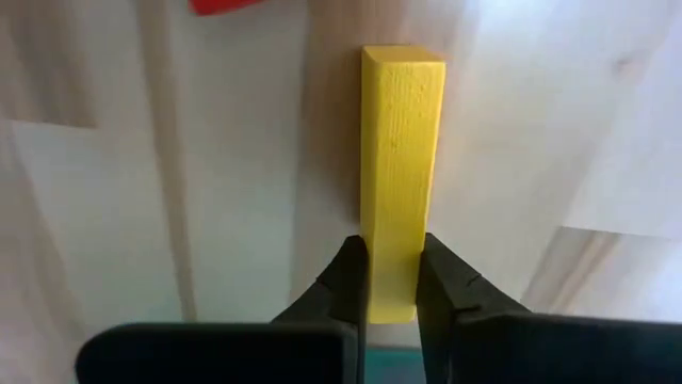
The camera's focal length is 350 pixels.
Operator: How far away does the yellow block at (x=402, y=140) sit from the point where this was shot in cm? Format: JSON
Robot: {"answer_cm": 7}
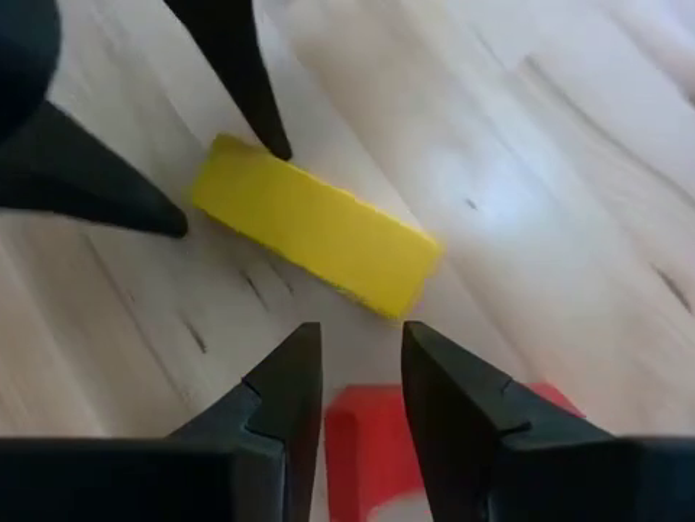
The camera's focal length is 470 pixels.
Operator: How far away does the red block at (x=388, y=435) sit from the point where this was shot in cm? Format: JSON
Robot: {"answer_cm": 13}
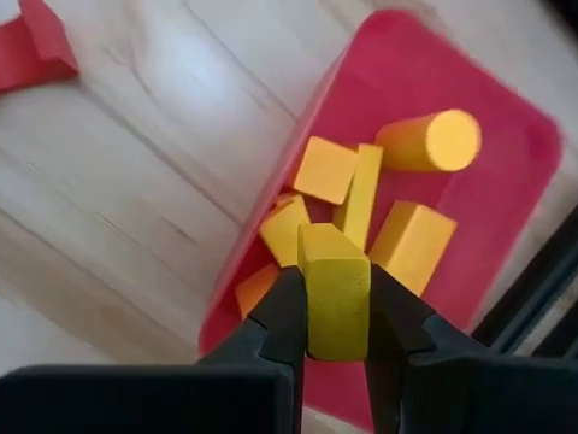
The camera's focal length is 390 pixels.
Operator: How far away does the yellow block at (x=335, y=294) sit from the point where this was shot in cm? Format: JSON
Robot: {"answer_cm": 9}
